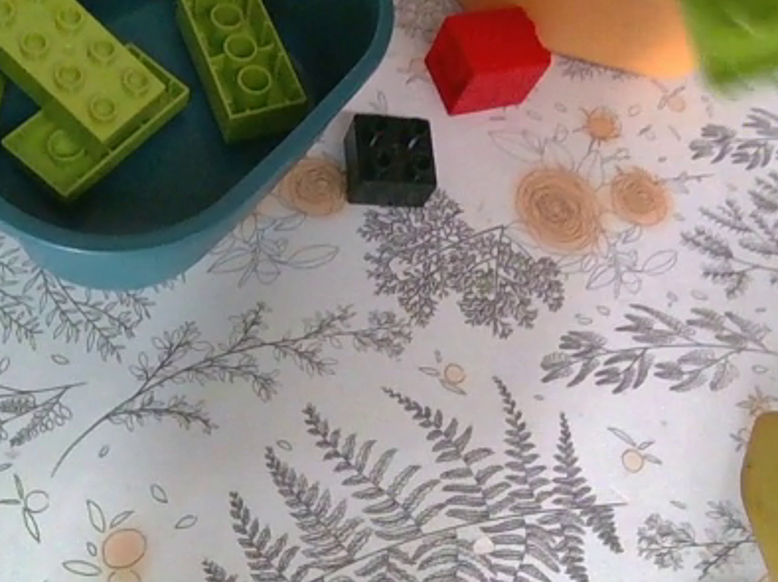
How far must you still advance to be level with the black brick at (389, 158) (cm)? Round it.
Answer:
about 20 cm
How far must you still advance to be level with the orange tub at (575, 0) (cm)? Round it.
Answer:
about 26 cm
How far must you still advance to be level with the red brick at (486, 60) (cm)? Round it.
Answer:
about 24 cm
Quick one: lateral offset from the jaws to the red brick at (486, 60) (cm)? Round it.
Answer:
right by 6 cm
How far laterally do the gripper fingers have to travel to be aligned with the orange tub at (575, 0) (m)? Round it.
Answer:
right by 0.10 m
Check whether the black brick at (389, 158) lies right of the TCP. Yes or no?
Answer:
yes
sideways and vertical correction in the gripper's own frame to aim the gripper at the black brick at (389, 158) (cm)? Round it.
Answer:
right by 1 cm, down by 5 cm
